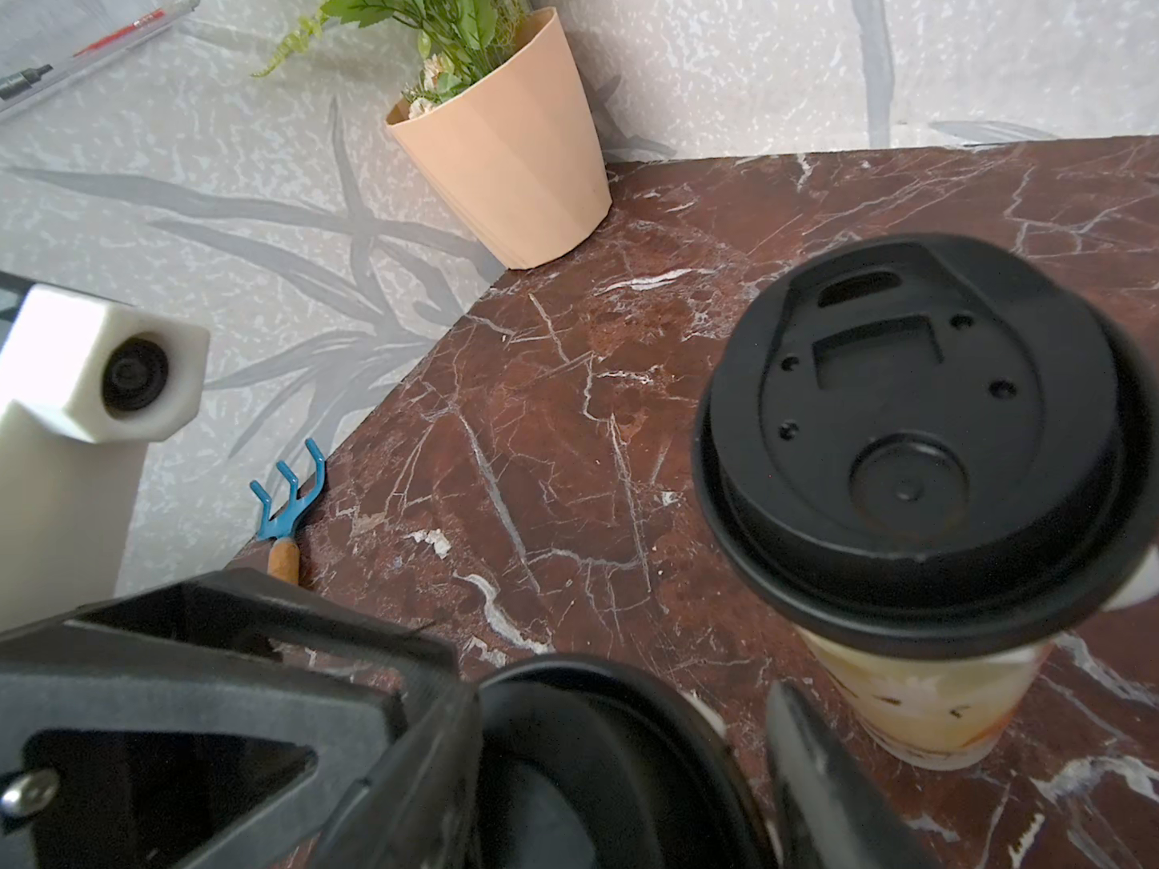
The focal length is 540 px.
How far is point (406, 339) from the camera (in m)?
0.65
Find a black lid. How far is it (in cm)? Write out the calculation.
Position in the image: (933, 430)
Edge pixels: (849, 644), (1021, 259)
Size in the image = √((1021 − 849)² + (644 − 259)²) = 422 px
Physical size ≈ 7.8 cm
Distance from the camera = focal length × physical size / size in the image = 540 × 7.8 / 422 = 10.0 cm
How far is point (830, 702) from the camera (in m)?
0.24
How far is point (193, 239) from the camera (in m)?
0.50
